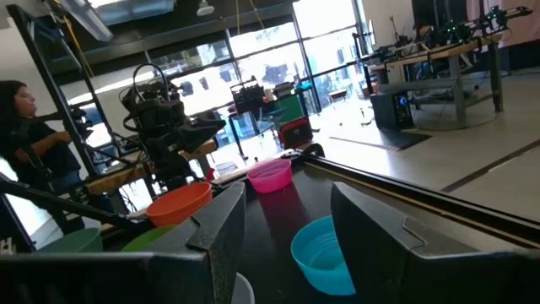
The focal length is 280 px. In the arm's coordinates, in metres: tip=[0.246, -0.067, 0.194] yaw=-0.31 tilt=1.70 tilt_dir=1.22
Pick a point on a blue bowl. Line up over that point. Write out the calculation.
Blue bowl: pixel (315, 250)
Going straight down, the gripper lands: below the image
Error right in the image: about 0.005 m
Error up in the image: about 0.240 m
Image right, in the arm's axes = (cos(yaw), sin(yaw)) = (cos(-0.31), sin(-0.31)) = (0.952, -0.305)
Image up, in the arm's axes = (-sin(yaw), cos(yaw)) = (0.305, 0.952)
Move = error right * image right + error up * image up = 0.005 * (0.952, -0.305) + 0.240 * (0.305, 0.952) = (0.078, 0.227) m
New position = tip + move = (0.246, -0.067) + (0.078, 0.227) = (0.324, 0.160) m
Distance to move = sqrt(0.078^2 + 0.227^2) = 0.240 m
Lined up already (within 0.02 m)? 0.240 >= 0.02, so no
